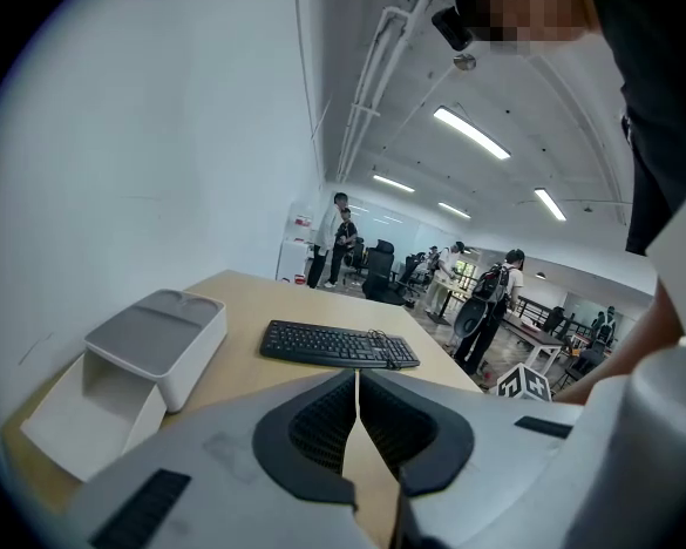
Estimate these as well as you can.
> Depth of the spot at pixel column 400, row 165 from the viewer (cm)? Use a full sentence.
The z-distance from the camera to the spot at pixel column 400, row 165 is 453.2 cm.
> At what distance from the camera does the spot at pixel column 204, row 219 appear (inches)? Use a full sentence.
Measured from the camera, the spot at pixel column 204, row 219 is 22.4 in away.
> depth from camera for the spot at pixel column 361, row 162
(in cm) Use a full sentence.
From the lens, the spot at pixel column 361, row 162 is about 456.2 cm away.
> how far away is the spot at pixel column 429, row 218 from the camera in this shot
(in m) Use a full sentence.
The camera sees the spot at pixel column 429, row 218 at a depth of 4.980 m.
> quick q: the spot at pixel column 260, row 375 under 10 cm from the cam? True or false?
False
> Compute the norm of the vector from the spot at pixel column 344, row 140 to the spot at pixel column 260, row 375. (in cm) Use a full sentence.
The direct distance between the spot at pixel column 344, row 140 and the spot at pixel column 260, row 375 works out to 334.3 cm.
